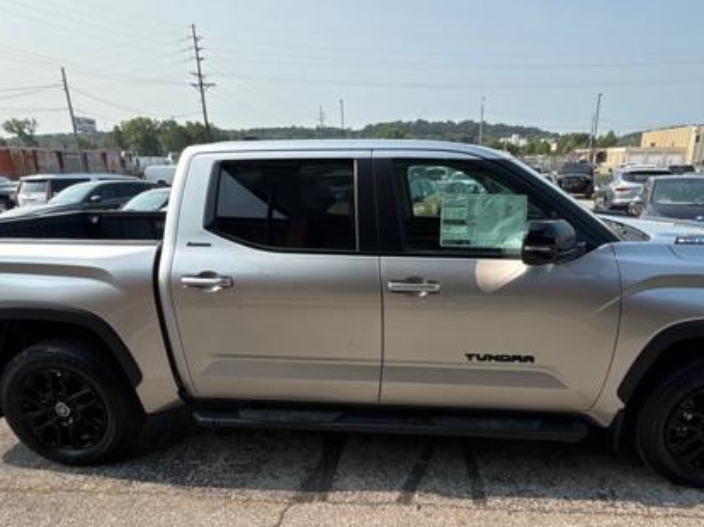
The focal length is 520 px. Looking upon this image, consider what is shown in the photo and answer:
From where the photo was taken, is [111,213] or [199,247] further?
[111,213]

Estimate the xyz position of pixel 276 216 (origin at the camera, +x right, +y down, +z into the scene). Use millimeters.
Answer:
(-382, -235, 2733)

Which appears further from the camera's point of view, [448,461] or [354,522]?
[448,461]

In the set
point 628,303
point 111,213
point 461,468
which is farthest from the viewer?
point 111,213

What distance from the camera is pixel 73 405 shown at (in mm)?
3024

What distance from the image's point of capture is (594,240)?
2.51m

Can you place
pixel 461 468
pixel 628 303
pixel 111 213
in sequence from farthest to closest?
pixel 111 213, pixel 461 468, pixel 628 303

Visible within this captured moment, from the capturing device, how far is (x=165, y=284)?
8.86ft

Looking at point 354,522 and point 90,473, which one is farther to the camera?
point 90,473

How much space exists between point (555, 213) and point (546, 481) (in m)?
1.46

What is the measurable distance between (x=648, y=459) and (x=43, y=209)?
5.51m

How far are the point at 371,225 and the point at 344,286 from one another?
1.11 ft

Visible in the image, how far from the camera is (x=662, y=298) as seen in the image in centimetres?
238

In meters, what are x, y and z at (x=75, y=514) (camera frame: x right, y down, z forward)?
(-1.40, 1.28, 2.66)

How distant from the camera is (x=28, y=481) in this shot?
2.98m

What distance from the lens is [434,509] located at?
2538 mm

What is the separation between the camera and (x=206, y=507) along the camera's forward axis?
2658mm

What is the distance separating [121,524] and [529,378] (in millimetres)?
2157

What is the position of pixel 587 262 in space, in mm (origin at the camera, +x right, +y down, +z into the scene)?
(1147, -2, 2439)

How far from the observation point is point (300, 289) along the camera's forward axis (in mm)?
2605

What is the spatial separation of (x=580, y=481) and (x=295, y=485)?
1.57 metres

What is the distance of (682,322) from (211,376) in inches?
94.9

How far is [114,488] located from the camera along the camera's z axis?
2874mm
